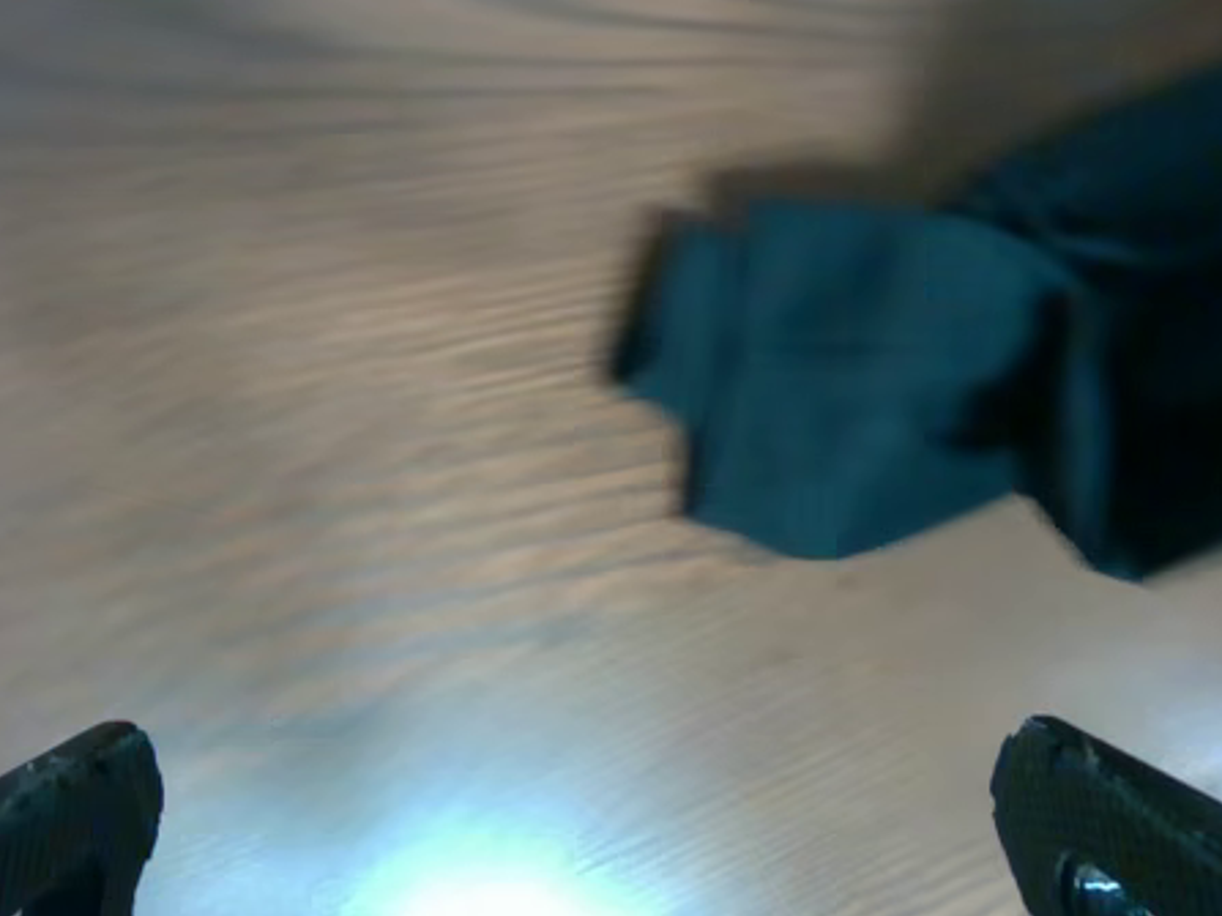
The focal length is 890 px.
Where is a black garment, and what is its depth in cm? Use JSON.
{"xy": [1135, 340], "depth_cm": 38.9}
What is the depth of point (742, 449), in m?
0.345
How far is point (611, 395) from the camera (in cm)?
33.1
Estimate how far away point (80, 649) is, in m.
0.264
